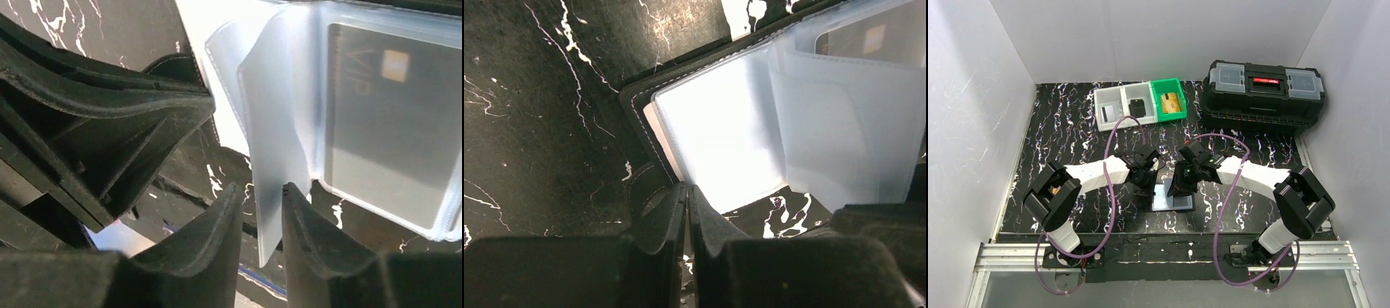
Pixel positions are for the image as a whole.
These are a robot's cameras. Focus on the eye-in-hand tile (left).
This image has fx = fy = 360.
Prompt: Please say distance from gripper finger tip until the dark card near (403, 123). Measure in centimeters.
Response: 6.1 centimeters

